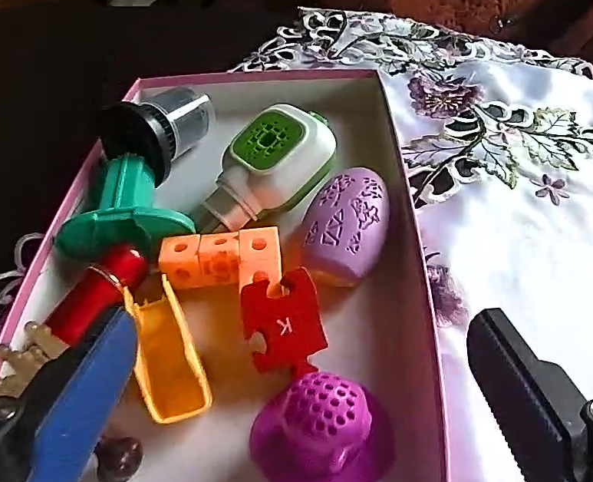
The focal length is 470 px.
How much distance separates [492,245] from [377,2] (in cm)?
48.7

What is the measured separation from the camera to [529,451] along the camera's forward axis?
0.249 ft

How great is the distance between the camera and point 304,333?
19.3 cm

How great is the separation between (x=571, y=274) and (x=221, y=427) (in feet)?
0.67

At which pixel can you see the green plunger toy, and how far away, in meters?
(121, 210), 0.227 meters

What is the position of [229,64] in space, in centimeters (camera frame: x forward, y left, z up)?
(41.2, 6.3, 16.2)

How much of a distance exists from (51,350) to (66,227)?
0.08 m

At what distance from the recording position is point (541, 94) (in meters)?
0.36

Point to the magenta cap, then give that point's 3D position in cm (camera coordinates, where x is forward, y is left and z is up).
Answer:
[321, 434], at (14.9, -0.8, -6.5)

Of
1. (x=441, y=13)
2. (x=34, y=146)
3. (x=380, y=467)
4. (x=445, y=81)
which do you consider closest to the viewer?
(x=380, y=467)

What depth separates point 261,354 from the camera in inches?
7.56

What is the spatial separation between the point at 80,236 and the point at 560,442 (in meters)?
0.23

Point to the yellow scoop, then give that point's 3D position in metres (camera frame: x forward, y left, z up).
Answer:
(170,365), at (0.199, 0.055, -0.056)

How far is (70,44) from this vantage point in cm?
48.2

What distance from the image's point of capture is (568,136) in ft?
1.06

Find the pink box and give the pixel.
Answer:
(416, 281)

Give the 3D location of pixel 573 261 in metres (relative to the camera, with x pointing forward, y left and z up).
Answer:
(0.244, -0.163, -0.016)

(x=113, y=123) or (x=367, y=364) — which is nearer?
(x=367, y=364)

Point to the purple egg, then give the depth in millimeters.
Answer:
[349, 222], 229 millimeters

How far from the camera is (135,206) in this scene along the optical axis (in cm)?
23.0

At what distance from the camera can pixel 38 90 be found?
407mm

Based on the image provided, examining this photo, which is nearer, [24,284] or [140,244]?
[24,284]
